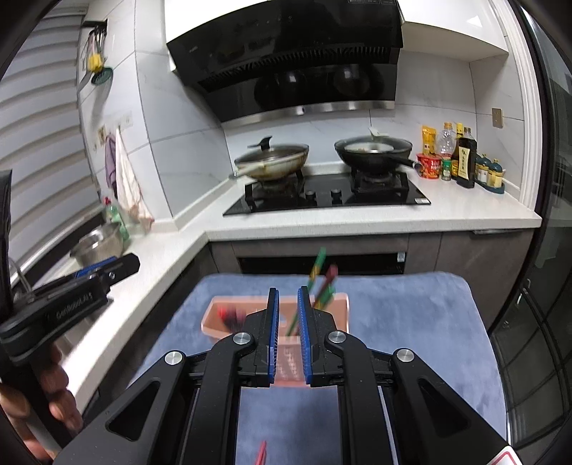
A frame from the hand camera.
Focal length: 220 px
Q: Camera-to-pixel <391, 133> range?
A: approximately 94.9 centimetres
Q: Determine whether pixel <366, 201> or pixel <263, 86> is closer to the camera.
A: pixel <366, 201>
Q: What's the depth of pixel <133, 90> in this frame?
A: approximately 51.0 centimetres
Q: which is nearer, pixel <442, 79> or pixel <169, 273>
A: pixel <169, 273>
